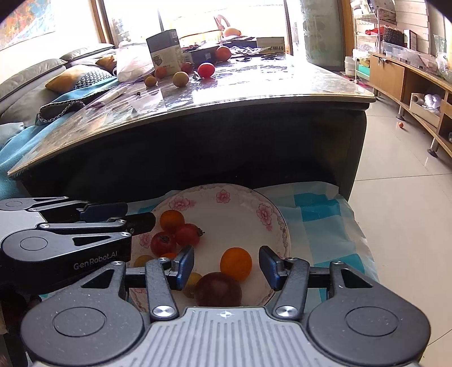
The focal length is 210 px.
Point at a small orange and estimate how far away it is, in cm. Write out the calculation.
Location: (236, 263)
Endpoints: (222, 255), (250, 270)
Apparent size = √((250 − 222)² + (270 − 255)²) = 32 px
Physical size ≈ 3.0 cm
Distance = focal length × physical size / apparent size = 210 × 3.0 / 32 = 19.7 cm
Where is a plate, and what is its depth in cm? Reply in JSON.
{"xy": [234, 216], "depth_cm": 25.1}
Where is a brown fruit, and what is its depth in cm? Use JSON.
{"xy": [181, 78], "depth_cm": 27.7}
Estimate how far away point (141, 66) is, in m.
0.688
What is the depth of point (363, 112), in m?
0.184
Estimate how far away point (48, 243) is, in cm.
8.3
